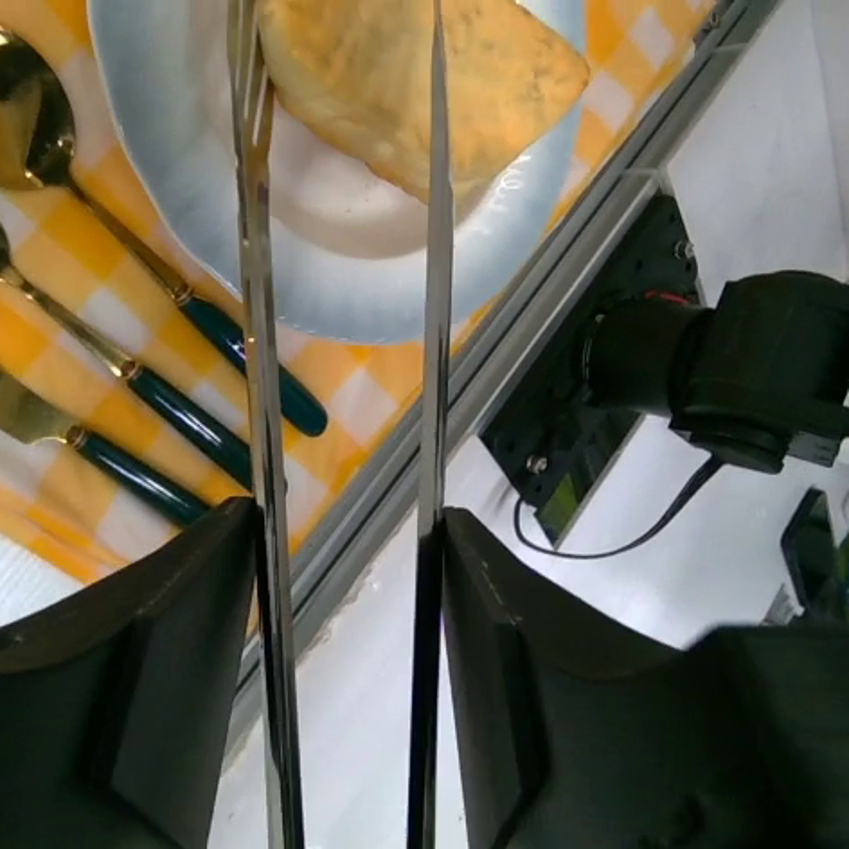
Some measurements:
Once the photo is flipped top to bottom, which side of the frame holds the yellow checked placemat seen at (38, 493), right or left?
left
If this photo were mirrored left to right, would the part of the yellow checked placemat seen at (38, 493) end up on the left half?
no
